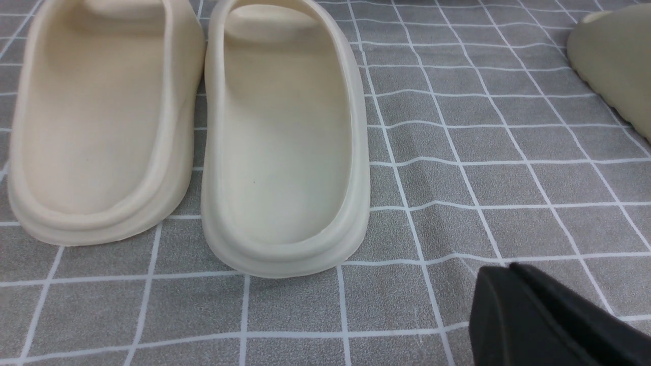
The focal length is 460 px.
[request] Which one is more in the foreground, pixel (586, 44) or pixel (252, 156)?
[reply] pixel (252, 156)
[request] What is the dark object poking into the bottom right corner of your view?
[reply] It looks like part of your own gripper.
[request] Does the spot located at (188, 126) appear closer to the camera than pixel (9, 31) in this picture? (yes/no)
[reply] Yes.
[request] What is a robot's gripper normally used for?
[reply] Grasping and holding objects
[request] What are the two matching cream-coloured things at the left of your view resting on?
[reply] They are resting on a grey surface with a grid of white lines.
